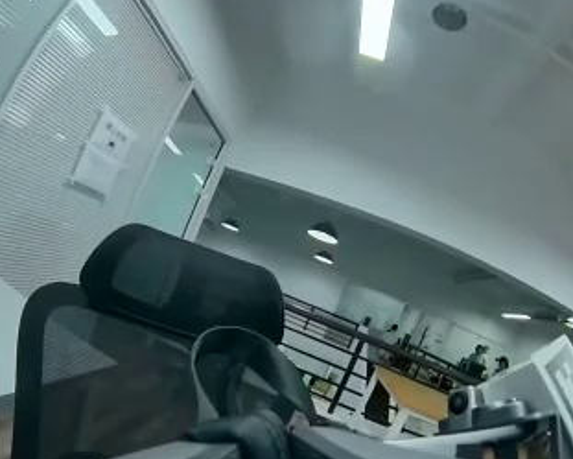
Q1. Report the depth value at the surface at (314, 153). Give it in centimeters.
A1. Depth: 284.9 centimeters.

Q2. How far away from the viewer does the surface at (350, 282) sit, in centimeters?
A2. It's about 440.9 centimeters away.

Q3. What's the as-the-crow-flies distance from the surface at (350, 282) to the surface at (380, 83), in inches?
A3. roughly 113.8 inches

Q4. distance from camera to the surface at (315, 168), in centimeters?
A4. 282.0 centimeters from the camera.

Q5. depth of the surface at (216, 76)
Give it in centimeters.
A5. 232.5 centimeters or so.

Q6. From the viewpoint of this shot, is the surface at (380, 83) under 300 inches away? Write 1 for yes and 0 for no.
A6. 1

